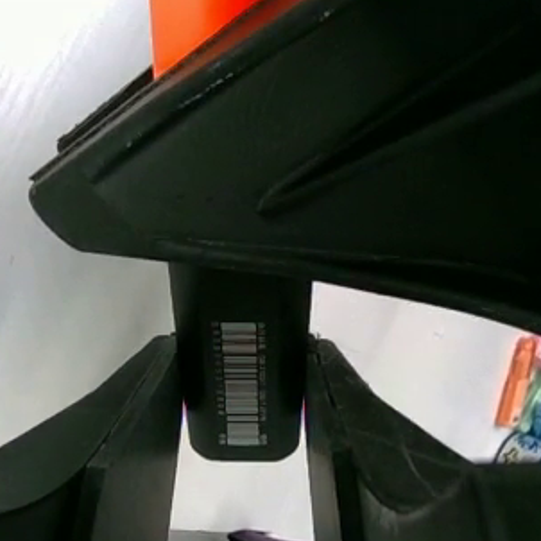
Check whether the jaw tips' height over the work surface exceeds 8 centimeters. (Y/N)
Y
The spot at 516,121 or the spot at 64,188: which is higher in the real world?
the spot at 516,121
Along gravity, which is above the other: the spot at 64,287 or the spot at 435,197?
the spot at 435,197
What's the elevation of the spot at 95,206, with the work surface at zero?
16.5 centimeters
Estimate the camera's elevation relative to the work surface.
25.6 centimeters
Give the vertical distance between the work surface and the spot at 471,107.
21.0 centimeters
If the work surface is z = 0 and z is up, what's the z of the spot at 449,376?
0.0 centimeters
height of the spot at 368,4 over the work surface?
20.2 centimeters
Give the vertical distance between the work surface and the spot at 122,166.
17.0 centimeters
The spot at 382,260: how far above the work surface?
19.7 centimeters
